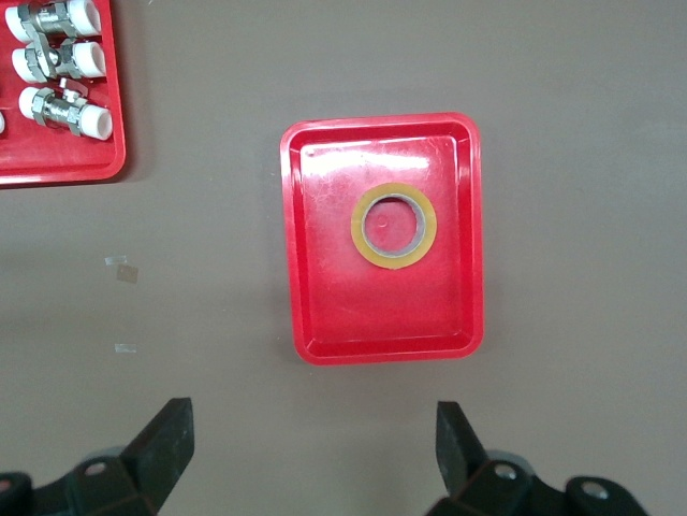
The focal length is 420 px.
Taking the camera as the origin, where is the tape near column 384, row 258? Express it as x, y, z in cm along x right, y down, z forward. (5.1, -0.2, 54.7)
